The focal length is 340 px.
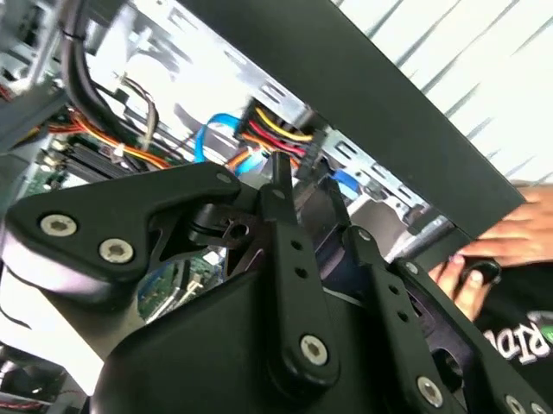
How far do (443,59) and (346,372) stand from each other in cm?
32.4

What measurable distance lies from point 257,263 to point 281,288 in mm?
21

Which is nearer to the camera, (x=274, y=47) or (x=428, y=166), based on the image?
(x=274, y=47)

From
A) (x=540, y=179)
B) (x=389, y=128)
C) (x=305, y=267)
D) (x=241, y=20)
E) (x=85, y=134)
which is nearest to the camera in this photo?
(x=305, y=267)

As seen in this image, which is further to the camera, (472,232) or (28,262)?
(472,232)

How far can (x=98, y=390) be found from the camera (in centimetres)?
5.4

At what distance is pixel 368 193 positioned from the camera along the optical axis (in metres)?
0.200

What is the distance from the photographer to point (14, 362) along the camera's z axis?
12.99 inches

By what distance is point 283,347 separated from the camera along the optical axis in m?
0.063

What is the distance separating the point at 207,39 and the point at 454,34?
0.261 m

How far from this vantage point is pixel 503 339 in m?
0.504

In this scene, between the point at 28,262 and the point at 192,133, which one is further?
the point at 192,133

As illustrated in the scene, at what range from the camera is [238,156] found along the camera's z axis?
0.916 feet

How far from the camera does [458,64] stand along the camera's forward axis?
0.314 m

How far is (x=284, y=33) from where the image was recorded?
134 millimetres

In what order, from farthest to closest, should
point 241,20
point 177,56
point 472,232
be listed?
point 177,56 > point 472,232 > point 241,20

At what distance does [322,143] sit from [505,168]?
0.332m

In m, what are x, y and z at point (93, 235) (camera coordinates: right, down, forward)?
(-0.038, 0.006, 0.070)

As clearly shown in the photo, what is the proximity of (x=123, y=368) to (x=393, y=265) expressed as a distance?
91mm

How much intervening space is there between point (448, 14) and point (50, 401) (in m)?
0.511

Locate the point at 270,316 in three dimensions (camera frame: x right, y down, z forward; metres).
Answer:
(-0.001, 0.024, 0.073)

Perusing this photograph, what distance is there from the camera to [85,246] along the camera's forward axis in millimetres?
67

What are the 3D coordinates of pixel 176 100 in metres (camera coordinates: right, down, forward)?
(-0.092, -0.098, 0.318)
